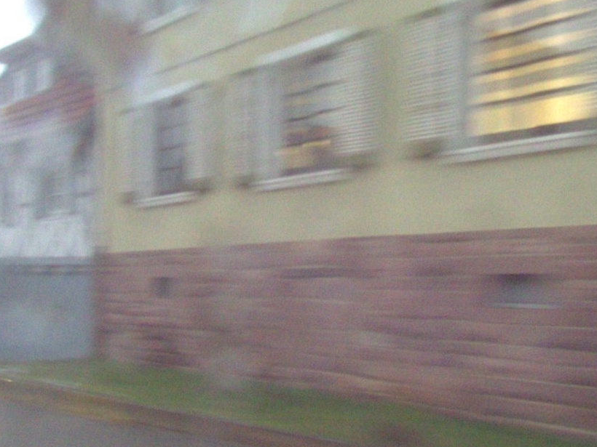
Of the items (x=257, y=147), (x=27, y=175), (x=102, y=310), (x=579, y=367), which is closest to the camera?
(x=579, y=367)

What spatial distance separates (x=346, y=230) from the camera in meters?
8.62

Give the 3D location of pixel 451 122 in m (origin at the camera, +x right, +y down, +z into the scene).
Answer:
(1.56, -1.00, 7.59)

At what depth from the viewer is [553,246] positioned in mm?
6753

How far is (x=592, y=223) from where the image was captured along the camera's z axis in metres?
6.55

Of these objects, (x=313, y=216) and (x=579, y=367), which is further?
(x=313, y=216)

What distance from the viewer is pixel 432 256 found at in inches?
303

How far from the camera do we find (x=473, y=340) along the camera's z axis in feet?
23.9

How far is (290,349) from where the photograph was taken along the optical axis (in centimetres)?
909

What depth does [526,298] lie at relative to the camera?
281 inches

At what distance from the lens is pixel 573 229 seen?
664cm

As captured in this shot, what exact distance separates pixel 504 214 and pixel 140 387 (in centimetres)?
502

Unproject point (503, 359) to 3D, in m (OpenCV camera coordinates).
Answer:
(1.98, 1.28, 7.00)

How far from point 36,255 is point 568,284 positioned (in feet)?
36.4

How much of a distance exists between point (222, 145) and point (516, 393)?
5.42m

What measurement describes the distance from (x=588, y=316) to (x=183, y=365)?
6130mm

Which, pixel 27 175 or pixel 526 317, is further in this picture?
pixel 27 175

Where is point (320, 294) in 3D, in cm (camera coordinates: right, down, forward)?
(26, 84, 879)

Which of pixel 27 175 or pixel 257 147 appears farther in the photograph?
pixel 27 175

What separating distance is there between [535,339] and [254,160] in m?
4.51

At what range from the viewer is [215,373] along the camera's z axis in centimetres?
859

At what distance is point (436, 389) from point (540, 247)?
5.93ft

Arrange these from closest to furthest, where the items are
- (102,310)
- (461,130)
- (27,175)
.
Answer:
(461,130) < (102,310) < (27,175)
